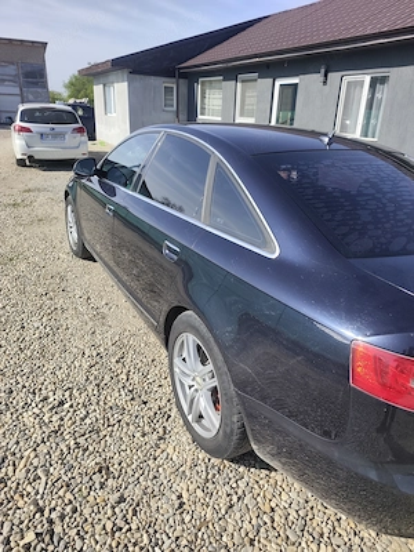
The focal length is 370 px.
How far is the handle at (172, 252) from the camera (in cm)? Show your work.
Endpoints: (162, 246), (178, 257)
Real size ≈ 9.2 cm
Size in pixels = √((178 − 162)² + (257 − 246)²) = 19 px
Distance from the camera = focal length × real size ÷ size in pixels = 370 × 9.2 ÷ 19 = 179.2 cm
